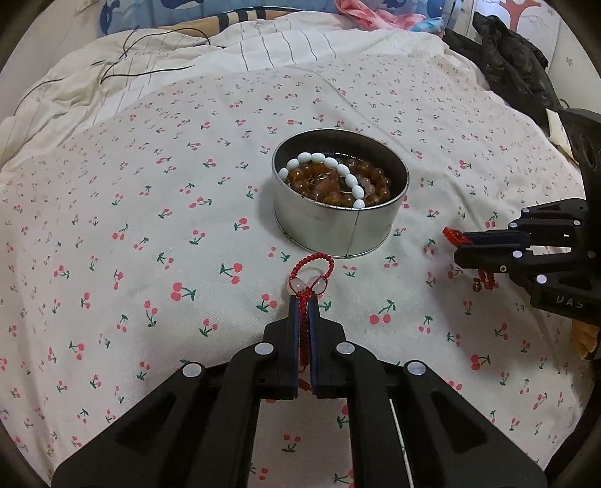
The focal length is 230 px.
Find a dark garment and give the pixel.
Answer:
(515, 72)

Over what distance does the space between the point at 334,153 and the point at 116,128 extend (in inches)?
14.07

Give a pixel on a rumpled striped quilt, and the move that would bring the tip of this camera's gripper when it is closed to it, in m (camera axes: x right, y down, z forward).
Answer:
[158,79], offset (-0.307, -0.397, 0.205)

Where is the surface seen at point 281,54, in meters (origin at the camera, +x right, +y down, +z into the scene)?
(-0.039, -0.422, 0.385)

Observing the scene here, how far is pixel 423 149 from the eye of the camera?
21.8 cm

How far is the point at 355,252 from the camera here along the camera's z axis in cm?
15.7

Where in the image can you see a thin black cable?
[126, 51]

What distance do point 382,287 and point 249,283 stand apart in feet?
0.28

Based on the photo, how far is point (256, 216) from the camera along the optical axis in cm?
17.2

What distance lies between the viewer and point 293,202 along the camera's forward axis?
135 millimetres

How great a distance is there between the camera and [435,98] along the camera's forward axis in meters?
0.30

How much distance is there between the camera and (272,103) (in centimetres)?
27.1

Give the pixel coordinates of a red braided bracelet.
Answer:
[447, 232]

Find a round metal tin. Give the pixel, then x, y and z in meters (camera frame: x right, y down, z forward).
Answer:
(339,232), at (0.024, -0.008, 0.140)

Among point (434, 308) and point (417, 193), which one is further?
point (417, 193)

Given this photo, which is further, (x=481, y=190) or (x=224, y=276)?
(x=481, y=190)

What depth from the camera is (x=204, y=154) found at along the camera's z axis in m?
0.21

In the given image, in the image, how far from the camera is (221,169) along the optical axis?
198 millimetres

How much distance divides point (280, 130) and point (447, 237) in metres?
0.20

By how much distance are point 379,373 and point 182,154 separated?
242 mm

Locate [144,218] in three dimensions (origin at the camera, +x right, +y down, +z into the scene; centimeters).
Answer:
(-12.9, -2.2, 16.1)

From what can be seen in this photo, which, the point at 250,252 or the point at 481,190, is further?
the point at 481,190

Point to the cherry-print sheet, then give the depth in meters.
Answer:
(169, 232), 0.157 meters
